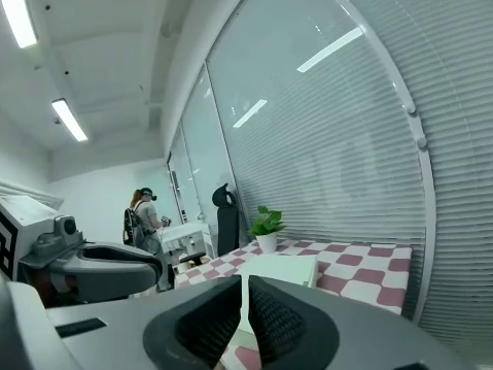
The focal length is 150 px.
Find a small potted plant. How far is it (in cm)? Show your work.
Location: (268, 225)
Edges: (260, 247), (273, 210)
Size in pixels = sqrt((273 - 260)^2 + (247 - 210)^2) = 39 px
Actual size: about 19.2 cm
Distance from the camera = focal length * actual size / size in pixels = 150 * 19.2 / 39 = 73.8 cm
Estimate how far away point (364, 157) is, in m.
0.478
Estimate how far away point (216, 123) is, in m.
1.275
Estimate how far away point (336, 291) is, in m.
0.338
